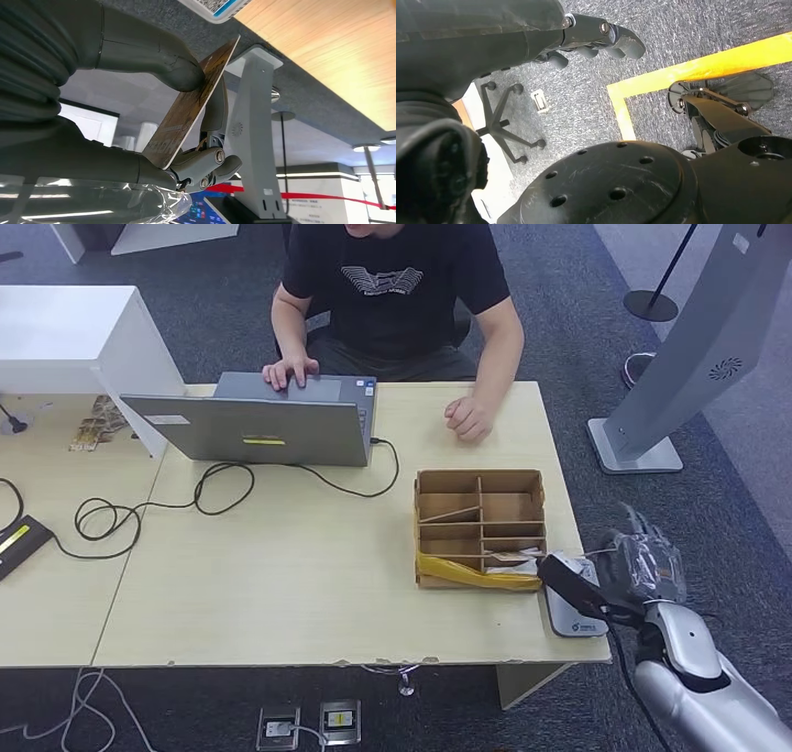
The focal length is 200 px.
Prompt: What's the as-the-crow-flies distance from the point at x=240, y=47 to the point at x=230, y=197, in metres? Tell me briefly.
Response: About 0.95 meters, straight-line.

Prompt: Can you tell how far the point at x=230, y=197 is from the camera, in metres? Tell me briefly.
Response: 1.15 meters, roughly.

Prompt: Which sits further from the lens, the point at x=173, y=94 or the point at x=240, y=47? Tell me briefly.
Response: The point at x=173, y=94 is deeper.

